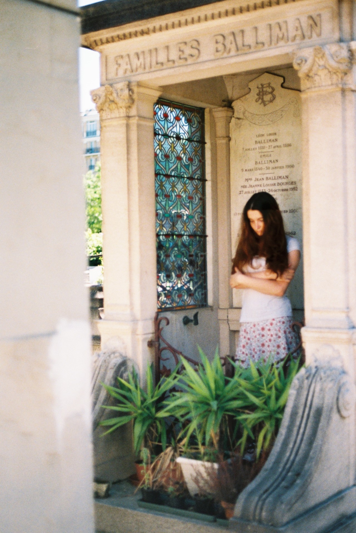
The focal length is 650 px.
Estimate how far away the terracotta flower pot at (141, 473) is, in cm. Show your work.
Edges: (139, 462), (142, 482)
Actual span ≈ 16.0 cm
Span in pixels = √((142 − 139)² + (482 − 462)²) = 20 px
Distance from the camera = focal length × actual span / span in pixels = 650 × 16.0 / 20 = 520.0 cm
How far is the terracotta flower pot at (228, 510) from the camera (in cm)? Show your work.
Edges: (227, 502), (227, 519)
Actual span ≈ 10.9 cm
Span in pixels = 519 − 502 = 17 px
Distance from the camera = focal length × actual span / span in pixels = 650 × 10.9 / 17 = 416.8 cm
